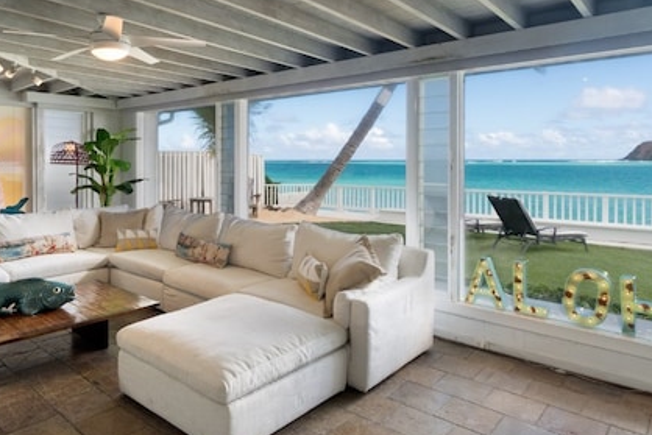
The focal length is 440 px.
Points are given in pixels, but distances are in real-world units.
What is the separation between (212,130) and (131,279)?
9.82ft

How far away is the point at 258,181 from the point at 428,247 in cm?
406

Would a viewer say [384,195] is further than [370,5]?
Yes

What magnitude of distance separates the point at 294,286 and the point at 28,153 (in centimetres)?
532

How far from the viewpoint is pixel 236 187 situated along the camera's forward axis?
5717 mm

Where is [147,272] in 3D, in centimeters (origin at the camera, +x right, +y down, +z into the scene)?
(-185, 56, 437)

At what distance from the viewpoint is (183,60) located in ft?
15.1

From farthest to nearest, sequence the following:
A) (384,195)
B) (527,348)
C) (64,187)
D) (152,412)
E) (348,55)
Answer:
(384,195) > (64,187) > (348,55) > (527,348) > (152,412)

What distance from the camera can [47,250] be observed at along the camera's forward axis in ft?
14.9

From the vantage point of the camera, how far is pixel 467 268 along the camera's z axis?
13.8ft

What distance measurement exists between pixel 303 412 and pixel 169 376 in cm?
81

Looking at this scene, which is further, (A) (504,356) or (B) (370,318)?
(A) (504,356)

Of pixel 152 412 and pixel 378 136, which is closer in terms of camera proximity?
pixel 152 412

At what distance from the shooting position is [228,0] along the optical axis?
2.82 meters

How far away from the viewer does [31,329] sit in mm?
2820

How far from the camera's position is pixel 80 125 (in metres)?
6.87

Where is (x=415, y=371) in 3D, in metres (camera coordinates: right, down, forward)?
(0.65, 1.14, 3.44)

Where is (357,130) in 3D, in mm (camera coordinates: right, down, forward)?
(503, -1476, 7335)

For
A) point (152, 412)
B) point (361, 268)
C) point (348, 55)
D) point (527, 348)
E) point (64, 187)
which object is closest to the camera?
point (152, 412)

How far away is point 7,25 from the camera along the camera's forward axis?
313 centimetres

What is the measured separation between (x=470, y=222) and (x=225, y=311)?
12.0ft

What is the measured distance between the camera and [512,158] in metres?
6.62

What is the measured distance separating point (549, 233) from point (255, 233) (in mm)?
3781
